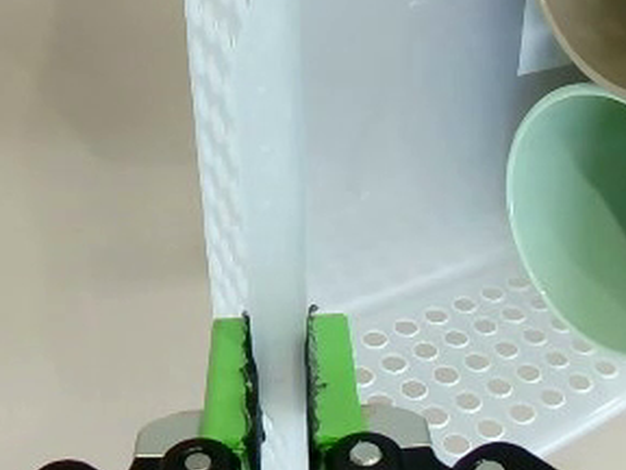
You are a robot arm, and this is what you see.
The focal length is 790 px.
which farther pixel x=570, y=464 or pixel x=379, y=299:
pixel x=570, y=464
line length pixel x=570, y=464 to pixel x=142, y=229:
11.9 inches
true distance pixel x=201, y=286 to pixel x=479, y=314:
4.0 inches
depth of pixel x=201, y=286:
11.4 inches
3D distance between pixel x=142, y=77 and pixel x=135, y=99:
0.3 inches
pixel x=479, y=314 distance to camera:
10.1 inches
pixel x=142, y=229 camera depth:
10.6 inches
